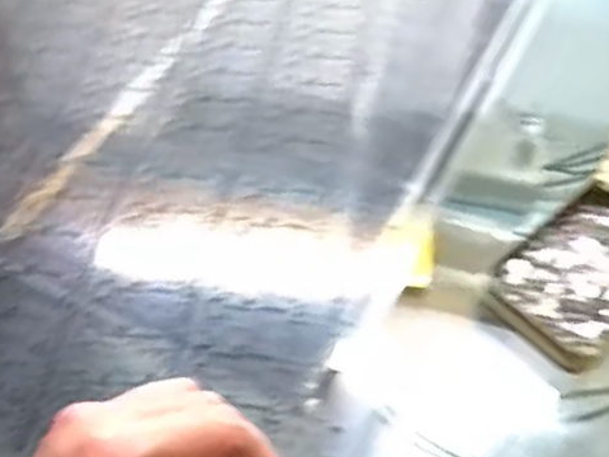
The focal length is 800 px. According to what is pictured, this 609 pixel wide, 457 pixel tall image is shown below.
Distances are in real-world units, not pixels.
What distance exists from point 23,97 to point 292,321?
0.21 m

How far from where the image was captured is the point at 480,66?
1.463ft

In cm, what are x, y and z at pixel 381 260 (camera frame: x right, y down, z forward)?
(3.5, 1.5, 37.0)

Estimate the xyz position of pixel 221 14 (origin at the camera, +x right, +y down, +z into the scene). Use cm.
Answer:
(-5.0, -12.8, 48.0)

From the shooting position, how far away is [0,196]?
0.40m

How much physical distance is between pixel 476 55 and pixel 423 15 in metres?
0.04

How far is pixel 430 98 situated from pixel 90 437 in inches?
10.25

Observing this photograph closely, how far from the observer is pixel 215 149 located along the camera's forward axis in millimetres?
412

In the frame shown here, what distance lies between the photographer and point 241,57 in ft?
1.49

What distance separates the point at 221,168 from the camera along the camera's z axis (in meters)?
0.41

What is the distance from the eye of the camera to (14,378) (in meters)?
0.34

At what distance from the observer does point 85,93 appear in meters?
0.44

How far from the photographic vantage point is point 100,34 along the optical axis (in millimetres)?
465

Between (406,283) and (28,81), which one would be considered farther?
(28,81)

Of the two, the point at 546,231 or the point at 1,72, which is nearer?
the point at 546,231

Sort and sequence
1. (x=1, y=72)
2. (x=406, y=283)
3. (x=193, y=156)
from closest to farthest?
(x=406, y=283) → (x=193, y=156) → (x=1, y=72)

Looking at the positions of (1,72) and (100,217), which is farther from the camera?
(1,72)

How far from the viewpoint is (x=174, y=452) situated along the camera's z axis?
0.836 ft

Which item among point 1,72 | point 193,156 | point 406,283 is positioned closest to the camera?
point 406,283

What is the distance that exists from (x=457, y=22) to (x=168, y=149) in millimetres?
187

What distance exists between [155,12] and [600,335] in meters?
0.31

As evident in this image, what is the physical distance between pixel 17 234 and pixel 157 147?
0.08 metres

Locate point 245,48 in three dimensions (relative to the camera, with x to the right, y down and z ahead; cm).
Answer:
(-3.4, -10.3, 45.8)
